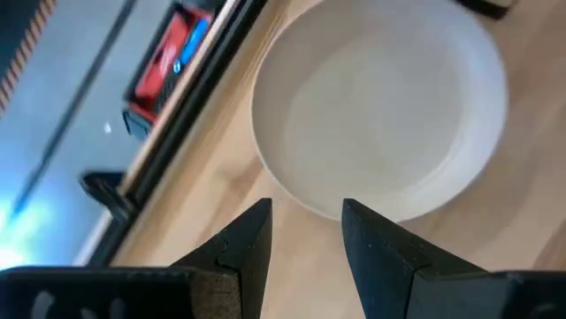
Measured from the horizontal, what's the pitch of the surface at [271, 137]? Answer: Approximately 64 degrees.
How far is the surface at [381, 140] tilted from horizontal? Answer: Approximately 1 degree.
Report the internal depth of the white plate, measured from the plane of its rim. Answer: Approximately 30 mm.
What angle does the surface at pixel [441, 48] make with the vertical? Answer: Approximately 36 degrees.
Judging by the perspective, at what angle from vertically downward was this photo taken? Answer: Approximately 18 degrees.
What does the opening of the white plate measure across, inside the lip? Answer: Approximately 190 mm.
